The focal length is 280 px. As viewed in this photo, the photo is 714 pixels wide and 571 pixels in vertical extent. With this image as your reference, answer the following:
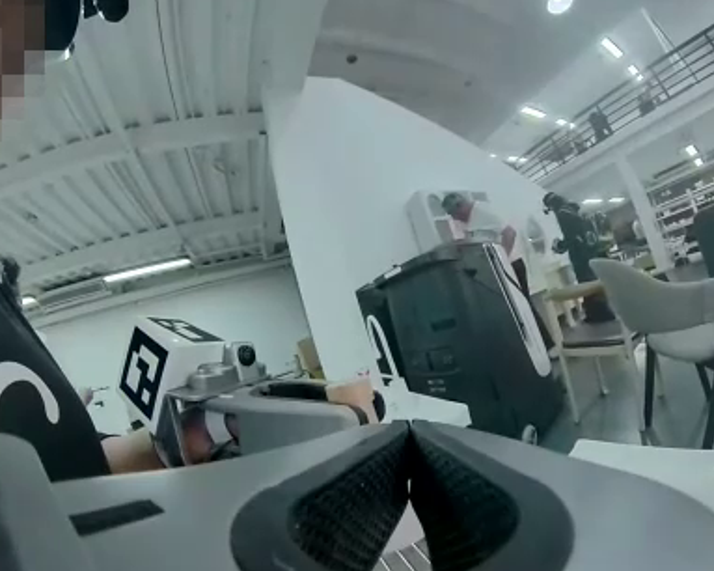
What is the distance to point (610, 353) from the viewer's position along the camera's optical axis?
2.801ft

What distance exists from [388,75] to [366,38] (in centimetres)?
99.0

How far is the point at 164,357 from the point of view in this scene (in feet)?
0.56

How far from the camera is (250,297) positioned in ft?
13.87

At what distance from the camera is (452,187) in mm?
3097

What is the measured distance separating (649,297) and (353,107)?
3.32 metres

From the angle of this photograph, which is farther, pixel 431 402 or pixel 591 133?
pixel 591 133

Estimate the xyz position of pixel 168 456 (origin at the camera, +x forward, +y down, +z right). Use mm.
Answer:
(161, 113, -131)

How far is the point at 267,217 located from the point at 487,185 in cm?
283.7

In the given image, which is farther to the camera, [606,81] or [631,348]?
[606,81]

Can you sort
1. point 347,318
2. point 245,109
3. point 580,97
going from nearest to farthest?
point 347,318 < point 245,109 < point 580,97

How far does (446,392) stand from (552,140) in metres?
6.62

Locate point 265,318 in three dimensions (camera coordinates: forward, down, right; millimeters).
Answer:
(4174, 480, -1364)

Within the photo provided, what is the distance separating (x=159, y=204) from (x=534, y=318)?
3.32 m

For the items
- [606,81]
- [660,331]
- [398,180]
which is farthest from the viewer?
[606,81]

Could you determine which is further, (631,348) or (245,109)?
(245,109)

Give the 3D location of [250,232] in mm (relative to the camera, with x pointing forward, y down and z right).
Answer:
(4029, -761, -1552)

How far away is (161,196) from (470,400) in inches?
126.71

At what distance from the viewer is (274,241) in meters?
4.05

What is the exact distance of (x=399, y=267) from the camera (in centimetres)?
128.2

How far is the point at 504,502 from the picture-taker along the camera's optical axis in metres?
0.05

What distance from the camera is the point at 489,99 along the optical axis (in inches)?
209.58

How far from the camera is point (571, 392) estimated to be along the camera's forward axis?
1061 mm
